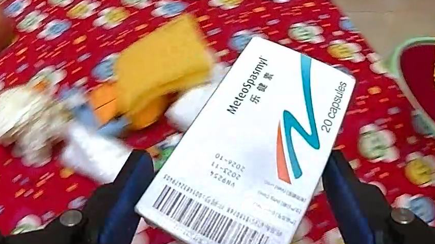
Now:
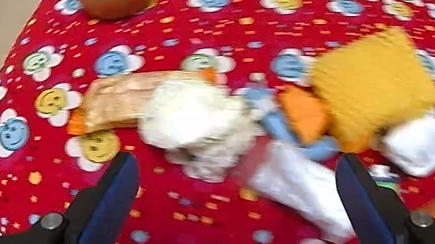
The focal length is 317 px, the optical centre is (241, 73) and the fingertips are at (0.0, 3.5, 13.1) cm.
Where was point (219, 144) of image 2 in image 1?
[26, 132]
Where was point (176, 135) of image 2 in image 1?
out of view
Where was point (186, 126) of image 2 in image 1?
[4, 123]
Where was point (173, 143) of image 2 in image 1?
out of view
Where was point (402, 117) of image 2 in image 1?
[178, 89]
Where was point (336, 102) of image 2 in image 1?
[121, 87]
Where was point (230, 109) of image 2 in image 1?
[32, 104]
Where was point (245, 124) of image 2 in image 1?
[46, 115]
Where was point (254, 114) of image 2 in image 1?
[58, 107]
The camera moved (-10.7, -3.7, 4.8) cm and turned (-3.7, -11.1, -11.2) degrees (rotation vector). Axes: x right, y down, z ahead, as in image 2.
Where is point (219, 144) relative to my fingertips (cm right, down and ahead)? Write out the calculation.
Match in image 1: (26, 132)
Lens distortion: too large to triangulate
Depth ≈ 17.2 cm
Right of the camera = (x − centre x) × depth / focal length = (219 − 241) × 17.2 / 317 = -1.2 cm
Down from the camera = (y − centre y) × depth / focal length = (144 − 73) × 17.2 / 317 = 3.9 cm
Offset = (right, down, depth) − fingertips = (-1.2, 3.9, 17.2) − (0.0, 3.5, 13.1) = (-1.2, 0.4, 4.1) cm
Is that point where the fingertips would close? no
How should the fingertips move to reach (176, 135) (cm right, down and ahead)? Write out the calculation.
Match in image 1: out of view, so can't triangulate
Depth ≈ 16.6 cm
Right of the camera ≈ -3.5 cm
Down from the camera ≈ 3.4 cm
Offset = (right, down, depth) − fingertips = (-3.5, 3.4, 16.6) − (0.0, 3.5, 13.1) = (-3.5, -0.1, 3.5) cm
Is that point where the fingertips would close? no
